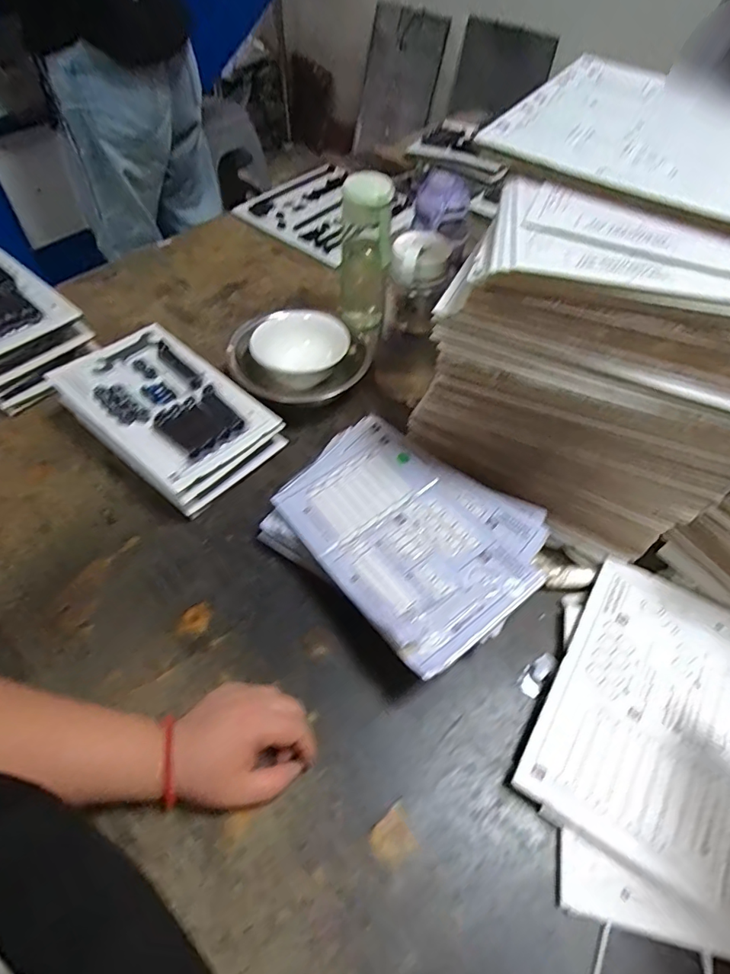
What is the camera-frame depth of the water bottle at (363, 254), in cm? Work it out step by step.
Opposite edges: (369, 170), (363, 338)
Physical span across the line of sight ≈ 24.0 cm
Span in the image = √((369 − 363)² + (338 − 170)²) = 168 px
Focal length ≈ 500 px
Distance from the camera = focal length × physical span ÷ span in the image = 500 × 24.0 ÷ 168 = 71.4 cm
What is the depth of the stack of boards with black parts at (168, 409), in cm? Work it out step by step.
Opposite edges: (96, 349), (243, 479)
Physical span across the line of sight ≈ 23.9 cm
Span in the image = √((243 − 96)² + (479 − 349)²) = 196 px
Distance from the camera = focal length × physical span ÷ span in the image = 500 × 23.9 ÷ 196 = 61.0 cm
